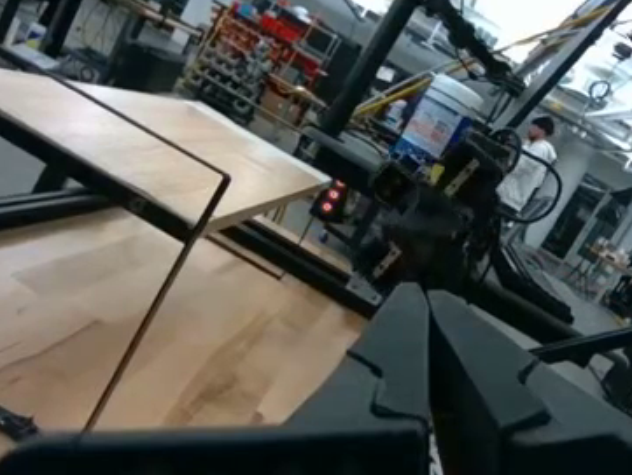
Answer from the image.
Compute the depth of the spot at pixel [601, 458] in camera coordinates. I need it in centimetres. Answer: 4.1 centimetres or so.
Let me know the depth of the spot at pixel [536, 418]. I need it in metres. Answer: About 0.059 metres.
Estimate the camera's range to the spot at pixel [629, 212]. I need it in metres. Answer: 3.963 metres, roughly.
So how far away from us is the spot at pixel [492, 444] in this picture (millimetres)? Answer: It's 65 millimetres away.
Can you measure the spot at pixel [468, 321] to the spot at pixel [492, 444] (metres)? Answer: Roughly 0.026 metres in a straight line.
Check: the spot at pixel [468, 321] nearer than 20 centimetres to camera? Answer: Yes.
